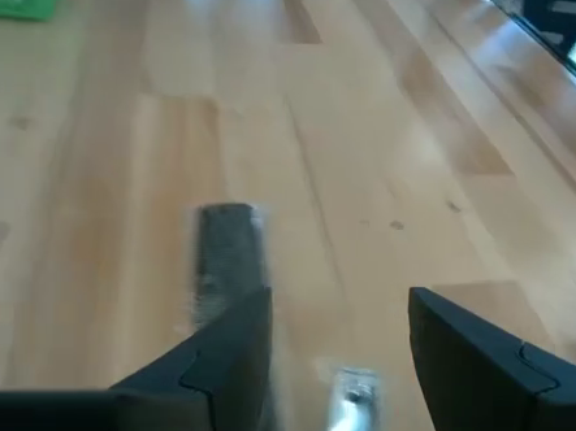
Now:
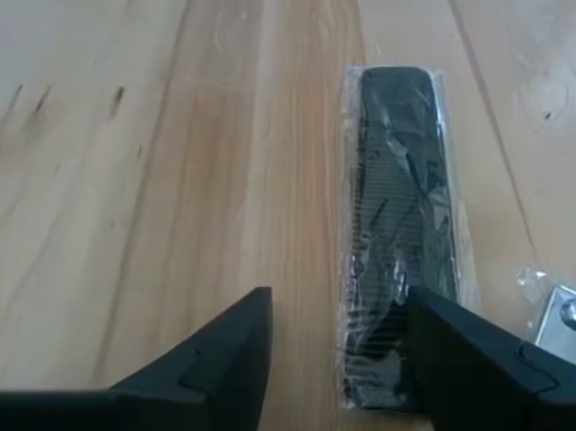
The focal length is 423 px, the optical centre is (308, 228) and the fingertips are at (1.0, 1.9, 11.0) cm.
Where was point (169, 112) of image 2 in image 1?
[52, 240]
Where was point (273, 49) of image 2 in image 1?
[145, 177]
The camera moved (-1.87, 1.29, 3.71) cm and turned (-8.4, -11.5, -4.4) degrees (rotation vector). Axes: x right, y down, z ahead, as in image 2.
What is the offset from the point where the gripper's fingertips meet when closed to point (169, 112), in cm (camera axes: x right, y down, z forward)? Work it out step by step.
In image 1: (52, 240)
Lens distortion: small
Without the rotation = (52, 240) rotated by (8.4, 11.5, 4.4) degrees = (157, 164)
Shift in y = 164 - 112 = 52 px
Pixels from centre = 164 - 228 = -64 px
Depth = (focal length * move down - pixels from centre * move ahead) / shift = (423 * 1.29 - (-64) * 3.71) / 52 = (545.67 - (-237.44)) / 52 = 783.11 / 52 = 15.1 cm
Right of the camera = (x - centre x) * depth / focal length = (169 - 308) * 15.1 / 423 = -5.0 cm
Down from the camera = (y - centre y) * depth / focal length = (112 - 228) * 15.1 / 423 = -4.1 cm
Offset = (right, down, depth) - fingertips = (-5.0, -4.1, 15.1) - (1.0, 1.9, 11.0) = (-6.0, -6.0, 4.1) cm
Between the fingers? no
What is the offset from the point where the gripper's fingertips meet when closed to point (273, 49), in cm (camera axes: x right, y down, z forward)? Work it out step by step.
In image 1: (145, 177)
Lens distortion: small
Without the rotation = (145, 177) rotated by (8.4, 11.5, 4.4) degrees = (240, 108)
Shift in y = 108 - 49 = 59 px
Pixels from centre = 108 - 228 = -120 px
Depth = (focal length * move down - pixels from centre * move ahead) / shift = (423 * 1.29 - (-120) * 3.71) / 59 = (545.67 - (-445.2)) / 59 = 990.87 / 59 = 16.8 cm
Right of the camera = (x - centre x) * depth / focal length = (273 - 308) * 16.8 / 423 = -1.4 cm
Down from the camera = (y - centre y) * depth / focal length = (49 - 228) * 16.8 / 423 = -7.1 cm
Offset = (right, down, depth) - fingertips = (-1.4, -7.1, 16.8) - (1.0, 1.9, 11.0) = (-2.4, -9.0, 5.8) cm
Between the fingers? no
